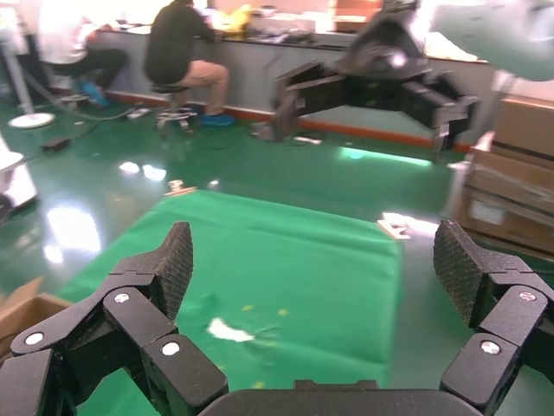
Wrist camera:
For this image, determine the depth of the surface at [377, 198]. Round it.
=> 262 cm
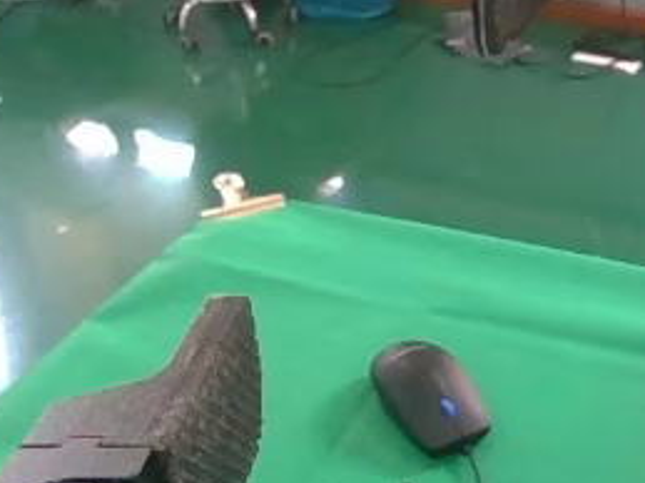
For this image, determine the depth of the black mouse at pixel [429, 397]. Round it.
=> 73 cm
